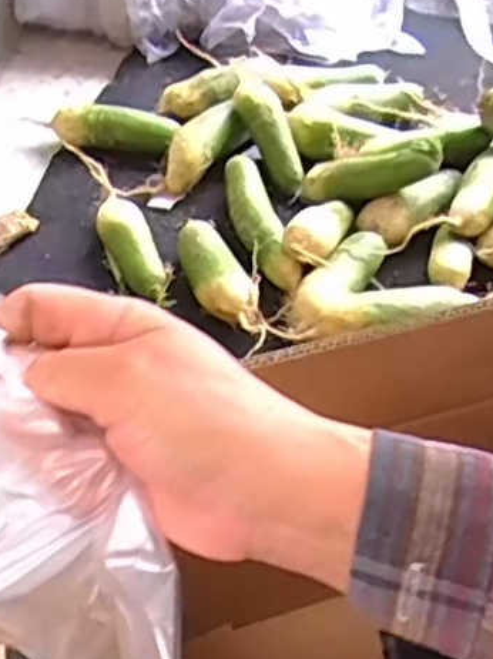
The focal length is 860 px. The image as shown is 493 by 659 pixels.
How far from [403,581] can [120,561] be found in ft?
0.323

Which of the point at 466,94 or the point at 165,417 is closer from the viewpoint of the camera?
the point at 165,417

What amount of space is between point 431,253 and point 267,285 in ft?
0.641

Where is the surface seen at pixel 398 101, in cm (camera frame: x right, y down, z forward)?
(21.0, -31.6, 123.4)

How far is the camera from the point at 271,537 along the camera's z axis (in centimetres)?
27.8

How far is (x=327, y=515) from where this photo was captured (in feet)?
0.882

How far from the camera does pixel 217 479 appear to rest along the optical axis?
0.865 ft

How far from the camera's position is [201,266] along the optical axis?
39.89 inches

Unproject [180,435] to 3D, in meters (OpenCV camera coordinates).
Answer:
(-0.020, 0.033, 0.264)

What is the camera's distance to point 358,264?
1.001 metres

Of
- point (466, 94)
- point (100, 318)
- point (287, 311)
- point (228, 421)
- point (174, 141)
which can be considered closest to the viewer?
point (228, 421)

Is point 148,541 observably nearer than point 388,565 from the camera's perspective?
No

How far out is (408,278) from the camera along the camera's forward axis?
105.1cm

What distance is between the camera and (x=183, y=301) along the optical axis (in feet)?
3.346

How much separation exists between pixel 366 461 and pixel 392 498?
1.4 centimetres

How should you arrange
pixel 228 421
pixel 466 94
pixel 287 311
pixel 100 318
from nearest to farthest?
1. pixel 228 421
2. pixel 100 318
3. pixel 287 311
4. pixel 466 94

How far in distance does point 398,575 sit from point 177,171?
0.933 metres

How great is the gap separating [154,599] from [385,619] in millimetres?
80

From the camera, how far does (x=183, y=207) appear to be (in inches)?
45.13

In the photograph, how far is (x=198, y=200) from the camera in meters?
1.147

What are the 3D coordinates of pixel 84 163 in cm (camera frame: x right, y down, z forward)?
(-21.2, -21.6, 113.1)

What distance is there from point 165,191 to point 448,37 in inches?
23.75

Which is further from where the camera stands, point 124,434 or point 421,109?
point 421,109
